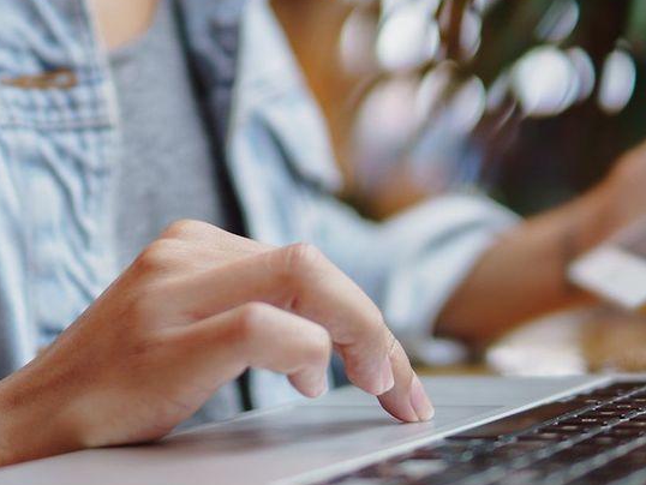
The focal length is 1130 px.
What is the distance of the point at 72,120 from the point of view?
2.77 ft

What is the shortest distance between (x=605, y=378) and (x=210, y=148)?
48 cm

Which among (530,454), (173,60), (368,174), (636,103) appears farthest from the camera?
(368,174)

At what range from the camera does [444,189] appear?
1723 millimetres

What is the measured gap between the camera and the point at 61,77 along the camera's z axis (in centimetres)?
85

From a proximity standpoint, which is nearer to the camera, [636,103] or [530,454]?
[530,454]

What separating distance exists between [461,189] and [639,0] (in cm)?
39

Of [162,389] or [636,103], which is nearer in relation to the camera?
[162,389]

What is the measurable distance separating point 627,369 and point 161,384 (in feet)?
1.97

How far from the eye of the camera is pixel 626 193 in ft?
3.36

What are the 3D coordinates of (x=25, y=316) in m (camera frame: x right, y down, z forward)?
(-0.21, 0.05, 0.79)

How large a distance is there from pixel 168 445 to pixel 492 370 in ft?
2.01

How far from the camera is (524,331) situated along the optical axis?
3.83 feet

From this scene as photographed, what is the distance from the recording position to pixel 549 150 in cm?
151

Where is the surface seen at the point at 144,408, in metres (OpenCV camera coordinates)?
(-0.07, 0.07, 0.47)

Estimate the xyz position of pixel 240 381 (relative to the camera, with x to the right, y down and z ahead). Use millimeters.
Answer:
(-71, 119, 972)

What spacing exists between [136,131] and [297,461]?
560 mm

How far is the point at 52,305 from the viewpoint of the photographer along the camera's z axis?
0.81 metres

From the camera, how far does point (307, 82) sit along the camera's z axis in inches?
104

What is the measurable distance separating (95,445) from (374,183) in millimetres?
1252

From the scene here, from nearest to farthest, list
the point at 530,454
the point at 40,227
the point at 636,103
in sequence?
the point at 530,454
the point at 40,227
the point at 636,103

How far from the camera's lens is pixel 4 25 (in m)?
0.83
